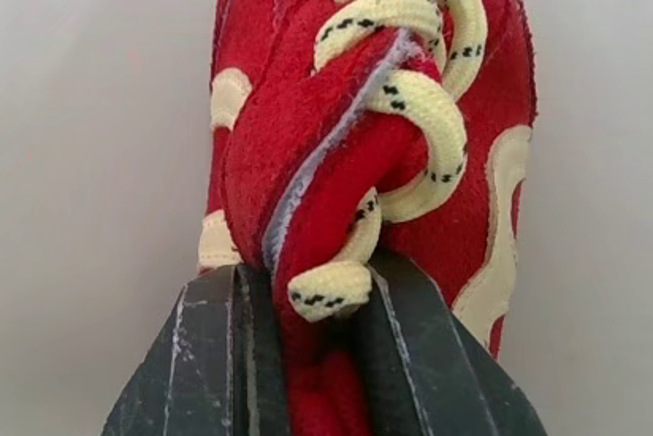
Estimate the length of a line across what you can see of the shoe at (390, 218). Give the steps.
Physical size ≈ 4.9 cm
Edge pixels: (209, 207), (514, 227)
Apparent size = √((514 - 209)² + (227 - 207)²) = 306 px
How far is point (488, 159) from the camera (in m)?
0.09
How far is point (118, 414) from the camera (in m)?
0.06
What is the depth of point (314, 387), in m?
0.07
